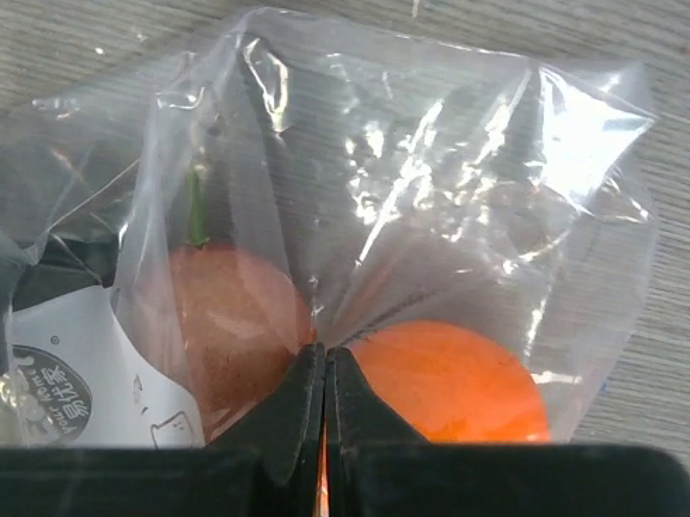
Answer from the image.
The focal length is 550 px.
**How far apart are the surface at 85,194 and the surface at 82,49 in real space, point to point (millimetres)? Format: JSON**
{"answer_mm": 42}

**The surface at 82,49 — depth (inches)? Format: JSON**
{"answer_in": 5.7}

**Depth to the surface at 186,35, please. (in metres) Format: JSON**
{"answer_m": 0.146}

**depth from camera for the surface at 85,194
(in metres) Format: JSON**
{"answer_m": 0.166}

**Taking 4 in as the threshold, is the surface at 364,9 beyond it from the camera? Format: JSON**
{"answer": true}

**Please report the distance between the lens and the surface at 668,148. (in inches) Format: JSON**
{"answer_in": 6.9}

